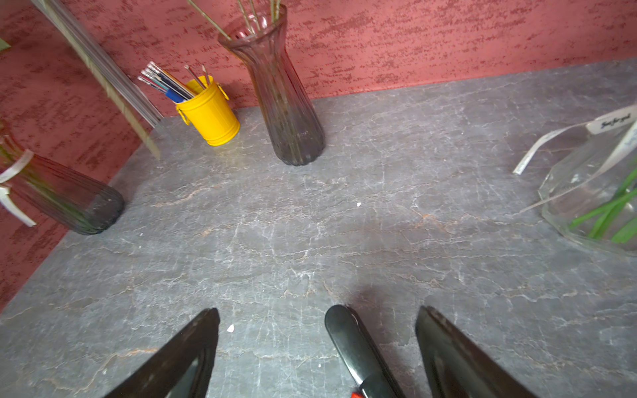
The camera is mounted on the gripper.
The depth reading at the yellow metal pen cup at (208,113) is 48.6 centimetres.
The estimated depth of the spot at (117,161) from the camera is 66.0 centimetres.
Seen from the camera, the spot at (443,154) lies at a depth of 35.8 centimetres.
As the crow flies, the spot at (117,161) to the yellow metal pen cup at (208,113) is 40.0 centimetres.
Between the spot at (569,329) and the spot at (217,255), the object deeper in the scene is the spot at (217,255).
